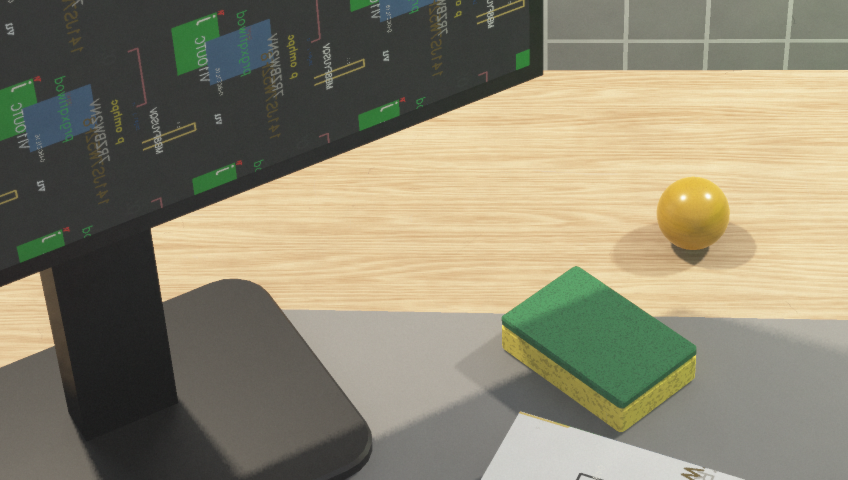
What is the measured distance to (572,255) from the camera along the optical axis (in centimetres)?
136.4

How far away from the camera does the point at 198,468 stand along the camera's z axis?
48.68 inches

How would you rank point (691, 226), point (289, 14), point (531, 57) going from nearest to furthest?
point (289, 14)
point (531, 57)
point (691, 226)

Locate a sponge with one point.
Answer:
(599, 348)

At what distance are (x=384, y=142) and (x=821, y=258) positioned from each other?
283 mm

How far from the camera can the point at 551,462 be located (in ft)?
3.923

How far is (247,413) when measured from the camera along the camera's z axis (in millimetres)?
1265

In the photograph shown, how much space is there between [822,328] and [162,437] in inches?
14.80

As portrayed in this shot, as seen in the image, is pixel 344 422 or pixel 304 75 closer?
pixel 304 75

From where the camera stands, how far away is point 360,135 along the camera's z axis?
1.207 metres

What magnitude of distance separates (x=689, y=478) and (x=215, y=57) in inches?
12.71

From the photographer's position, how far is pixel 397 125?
1217mm

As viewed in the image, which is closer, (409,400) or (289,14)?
(289,14)

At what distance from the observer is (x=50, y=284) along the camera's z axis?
1184mm

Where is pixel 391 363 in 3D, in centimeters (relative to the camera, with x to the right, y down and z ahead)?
(-1.8, 7.0, 130.3)

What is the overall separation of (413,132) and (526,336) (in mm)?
220

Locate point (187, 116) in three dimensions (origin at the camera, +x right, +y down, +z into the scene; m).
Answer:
(-0.116, -0.061, 1.138)

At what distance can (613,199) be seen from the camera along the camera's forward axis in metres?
1.399
